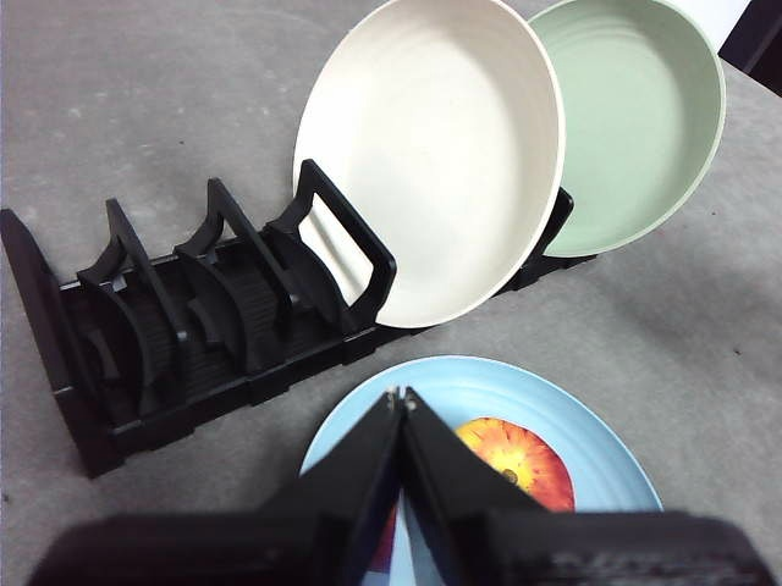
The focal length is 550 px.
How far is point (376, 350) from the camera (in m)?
0.37
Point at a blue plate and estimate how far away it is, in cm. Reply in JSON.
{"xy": [466, 387], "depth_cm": 35.1}
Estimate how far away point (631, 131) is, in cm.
42.3
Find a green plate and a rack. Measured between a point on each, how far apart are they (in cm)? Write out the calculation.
Green plate: pixel (639, 72), depth ~ 42.2 cm
Rack: pixel (155, 347), depth ~ 31.2 cm
Difference in the image plane ~ 37.4 cm
Depth difference = 42.2 - 31.2 = 11.0 cm
Total distance = sqrt(difference in the image plane**2 + depth difference**2) = sqrt(37.4**2 + 11.0**2) = 39.0 cm
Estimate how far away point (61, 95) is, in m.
0.47
